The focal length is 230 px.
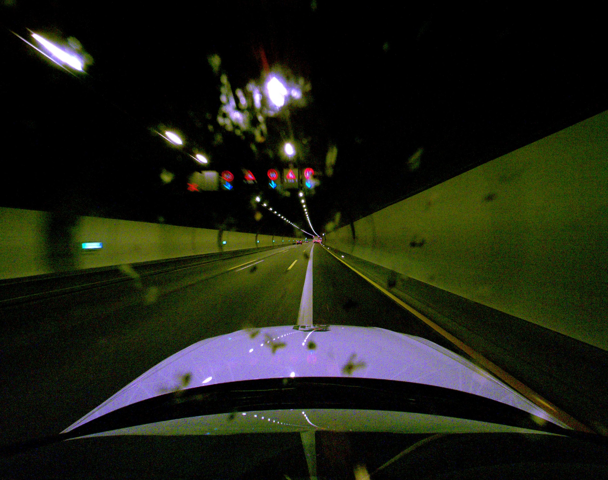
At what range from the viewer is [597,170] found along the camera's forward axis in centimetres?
303

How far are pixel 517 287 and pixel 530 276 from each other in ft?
1.00

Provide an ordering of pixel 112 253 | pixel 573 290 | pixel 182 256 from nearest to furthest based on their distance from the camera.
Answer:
pixel 573 290
pixel 112 253
pixel 182 256

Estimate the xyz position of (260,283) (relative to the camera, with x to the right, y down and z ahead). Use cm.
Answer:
(-176, 162, 835)

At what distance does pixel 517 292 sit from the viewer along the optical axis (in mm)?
4092

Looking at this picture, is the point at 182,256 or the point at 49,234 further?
the point at 182,256

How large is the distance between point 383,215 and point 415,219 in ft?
11.9

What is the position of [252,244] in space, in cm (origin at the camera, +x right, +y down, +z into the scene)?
(-1177, 113, 4751)

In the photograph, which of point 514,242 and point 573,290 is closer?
point 573,290

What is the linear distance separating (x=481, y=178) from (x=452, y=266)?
231 centimetres

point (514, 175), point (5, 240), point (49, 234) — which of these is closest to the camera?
point (514, 175)

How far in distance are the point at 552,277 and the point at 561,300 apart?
0.36 metres

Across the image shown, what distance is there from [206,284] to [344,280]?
505 cm

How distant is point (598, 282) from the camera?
118 inches

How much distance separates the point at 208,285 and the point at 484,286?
26.0 ft

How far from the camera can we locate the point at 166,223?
1977 cm

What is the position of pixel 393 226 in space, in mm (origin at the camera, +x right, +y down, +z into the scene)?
(4052, -544, 10795)

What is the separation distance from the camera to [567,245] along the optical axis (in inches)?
135

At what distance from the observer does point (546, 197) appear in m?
3.72

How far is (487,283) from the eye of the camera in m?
4.79

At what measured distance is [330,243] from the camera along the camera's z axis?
50.0 meters

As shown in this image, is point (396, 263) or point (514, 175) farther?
point (396, 263)

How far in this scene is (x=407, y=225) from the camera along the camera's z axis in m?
9.24
